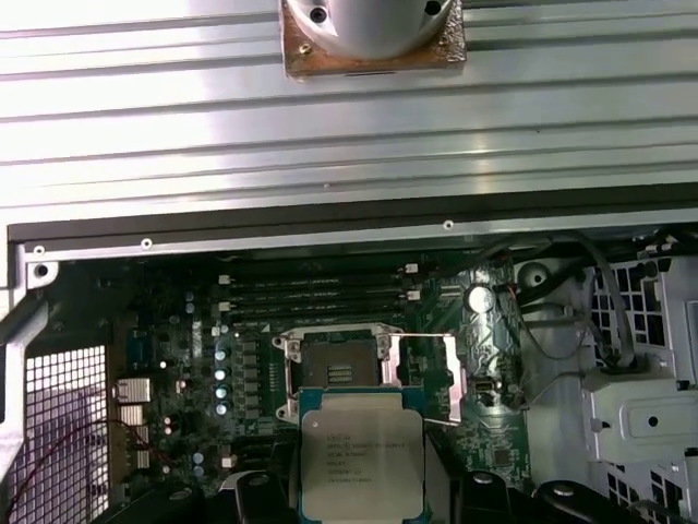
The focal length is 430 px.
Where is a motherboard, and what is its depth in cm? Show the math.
Position in the image: (236, 332)
Opposite edges: (121, 375), (521, 369)
Apparent size = √((521 - 121)² + (375 - 369)²) = 400 px
Real size ≈ 30.6 cm
Depth = focal length × real size / apparent size = 430 × 30.6 / 400 = 32.9 cm
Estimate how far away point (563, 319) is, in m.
0.357
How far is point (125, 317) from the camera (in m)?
0.314
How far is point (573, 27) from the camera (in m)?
0.385
